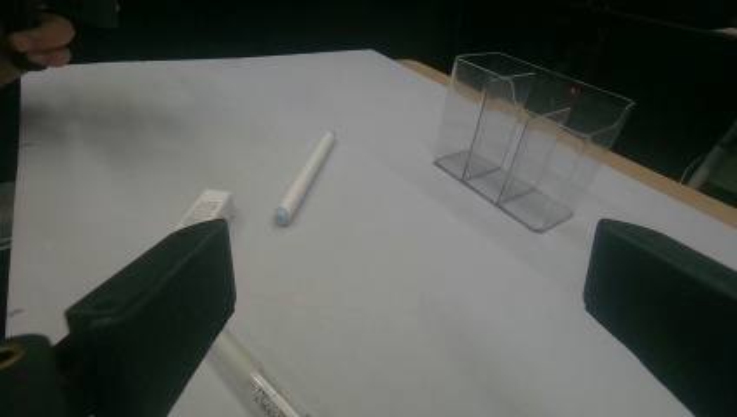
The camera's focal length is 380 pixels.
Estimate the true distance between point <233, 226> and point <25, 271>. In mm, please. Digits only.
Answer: 114
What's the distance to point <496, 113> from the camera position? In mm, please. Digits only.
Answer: 294
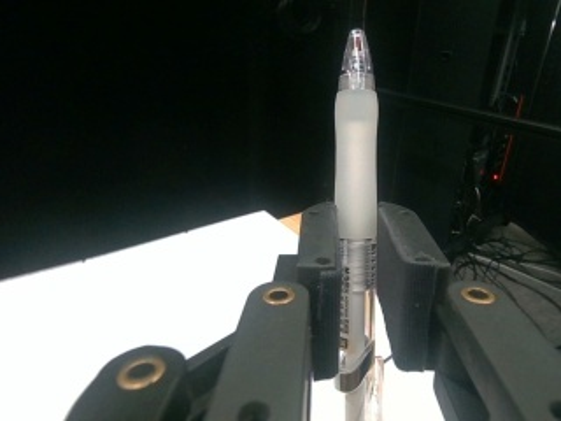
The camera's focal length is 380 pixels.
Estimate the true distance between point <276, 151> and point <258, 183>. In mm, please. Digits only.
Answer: 129
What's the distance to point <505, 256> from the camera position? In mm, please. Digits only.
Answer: 1768
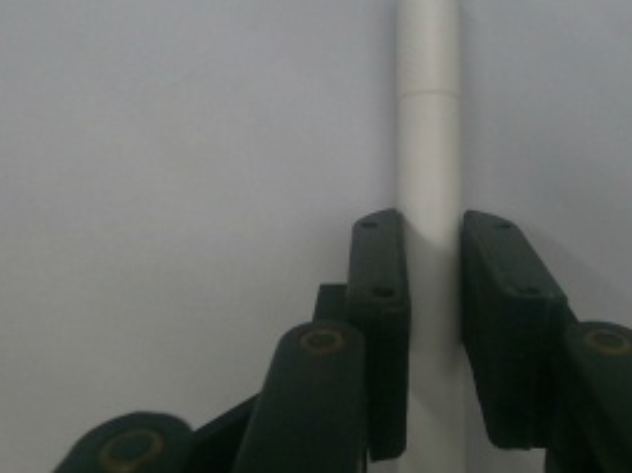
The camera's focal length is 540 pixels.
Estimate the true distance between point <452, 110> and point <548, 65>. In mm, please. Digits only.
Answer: 34
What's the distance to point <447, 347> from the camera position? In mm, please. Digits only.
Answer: 86
